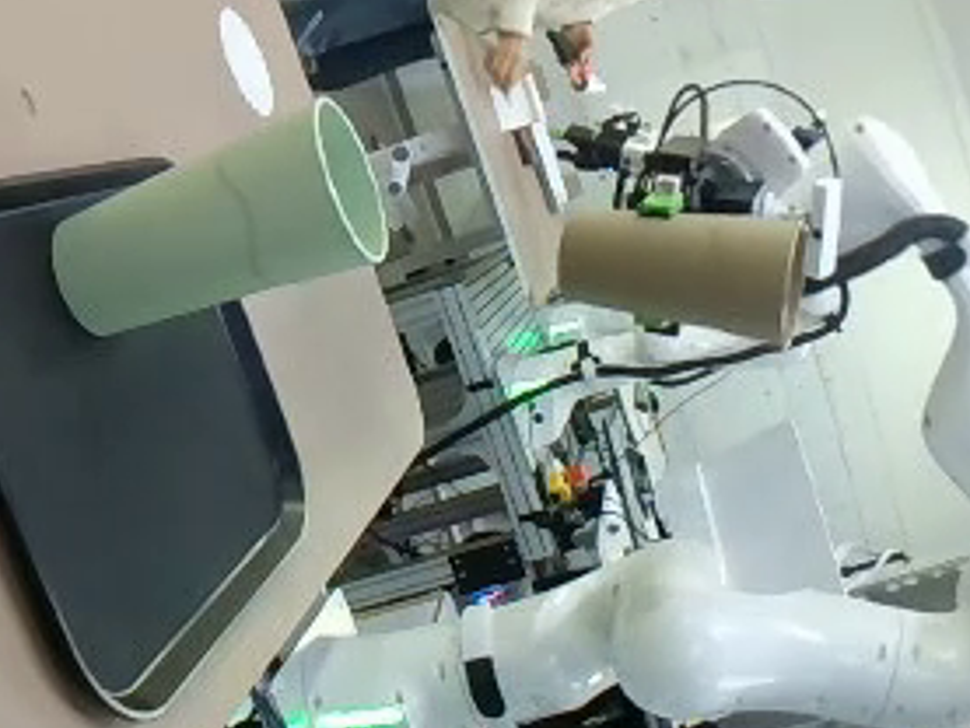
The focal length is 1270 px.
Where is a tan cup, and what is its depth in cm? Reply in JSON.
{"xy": [712, 271], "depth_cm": 80.6}
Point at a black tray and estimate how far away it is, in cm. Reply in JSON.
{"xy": [131, 453], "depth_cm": 65.8}
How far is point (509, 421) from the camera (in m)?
2.506
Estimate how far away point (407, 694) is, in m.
1.101
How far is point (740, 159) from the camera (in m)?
0.936
